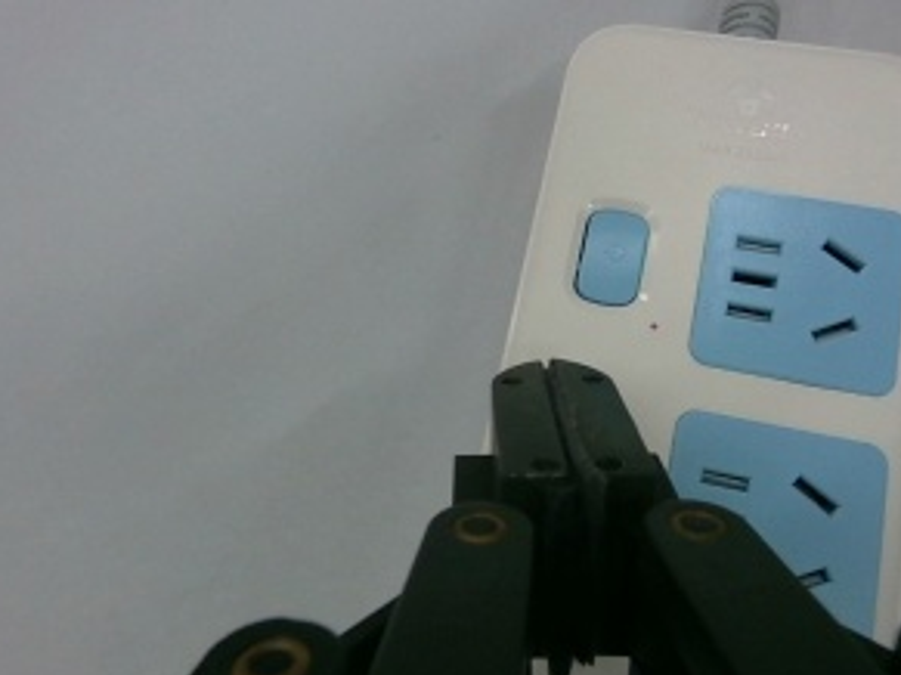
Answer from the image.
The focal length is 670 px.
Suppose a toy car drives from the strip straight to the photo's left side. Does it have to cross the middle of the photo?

yes

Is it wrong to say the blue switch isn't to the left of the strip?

yes

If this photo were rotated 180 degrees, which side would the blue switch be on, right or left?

left

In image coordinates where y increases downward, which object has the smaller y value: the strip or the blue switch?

the strip

